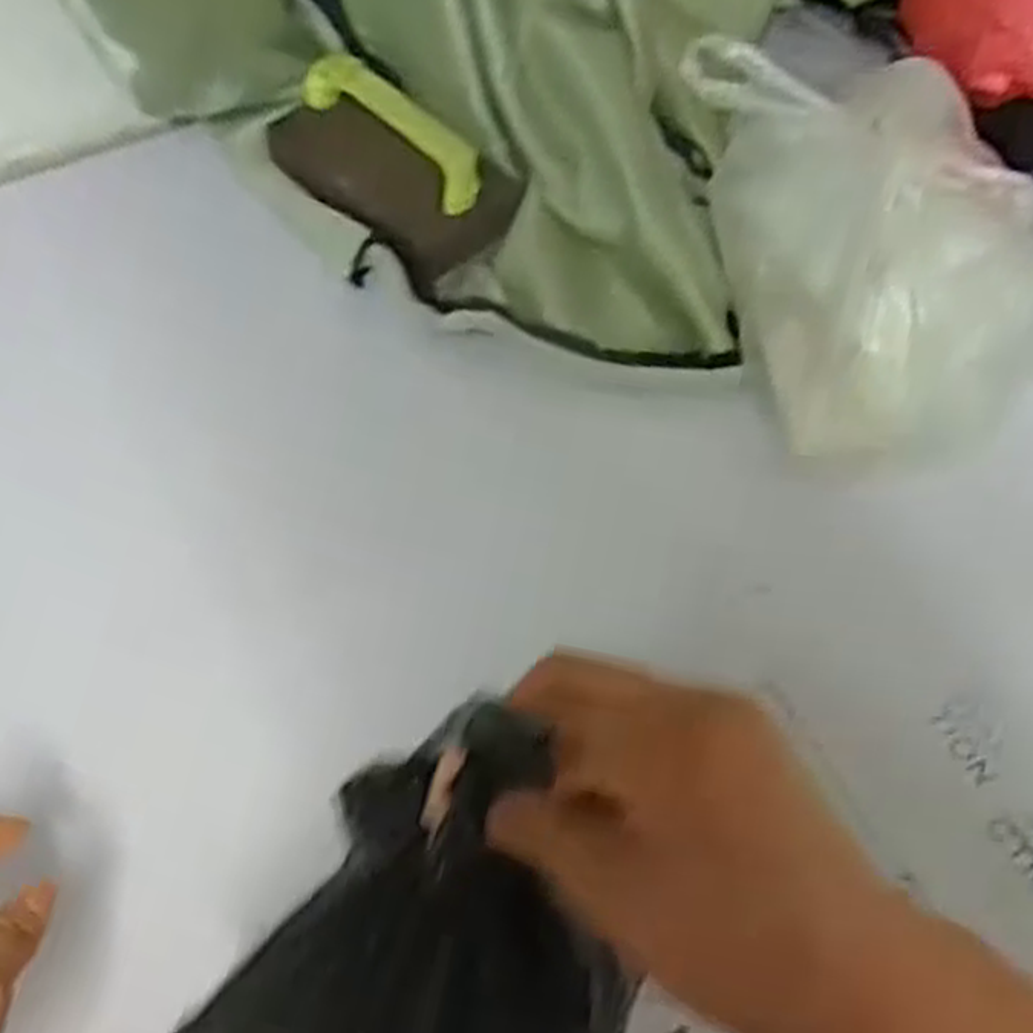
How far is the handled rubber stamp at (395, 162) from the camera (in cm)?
72.3
